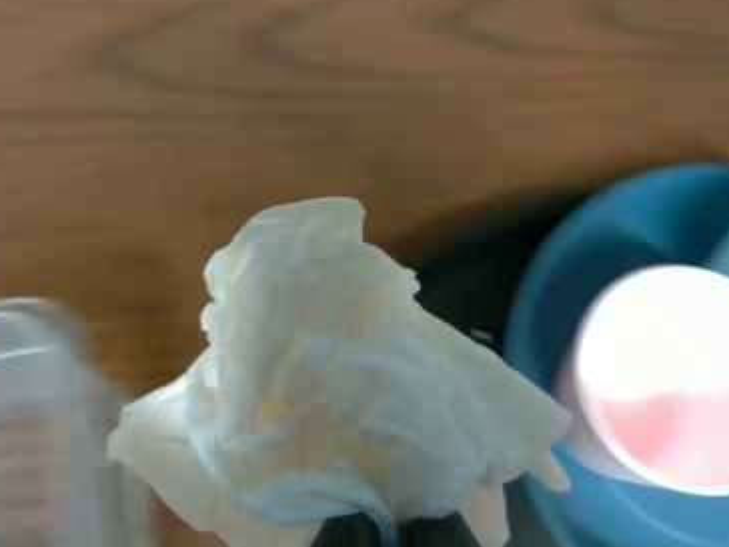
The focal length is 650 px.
Work out how far point x=97, y=353 is from the camera's viewpoint. I need it in centimetres. Tell me briefly.
Depth: 30.9 centimetres.

Relative to the camera, is point x=697, y=35 nearer than point x=331, y=541? (yes/no)
no

From the camera's viewpoint, is point x=35, y=247 closer in than point x=673, y=385? (yes/no)
no

